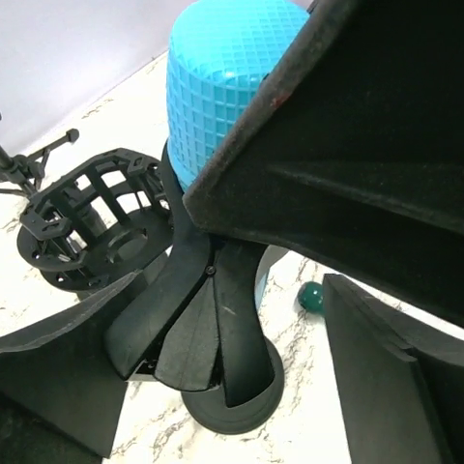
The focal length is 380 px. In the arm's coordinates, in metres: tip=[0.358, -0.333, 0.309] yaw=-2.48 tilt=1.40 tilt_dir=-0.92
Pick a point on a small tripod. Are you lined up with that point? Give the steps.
Small tripod: at (20, 169)
Going straight down, the gripper lands at: (237, 284)
Error right in the picture ~ -0.257 m
Error up in the picture ~ 0.231 m
Picture right, in the arm's axes = (cos(yaw), sin(yaw)) = (cos(-2.48), sin(-2.48)) = (-0.789, -0.614)
Picture up, in the arm's axes = (-sin(yaw), cos(yaw)) = (0.614, -0.789)
Move = error right * picture right + error up * picture up = -0.257 * (-0.789, -0.614) + 0.231 * (0.614, -0.789) = (0.345, -0.024) m
Goal = tip + move = (0.358, -0.333) + (0.345, -0.024) = (0.703, -0.357) m
Length of the move = sqrt(0.345**2 + (-0.024)**2) = 0.346 m
Lined up (within 0.02 m)? 0.346 >= 0.02, so no
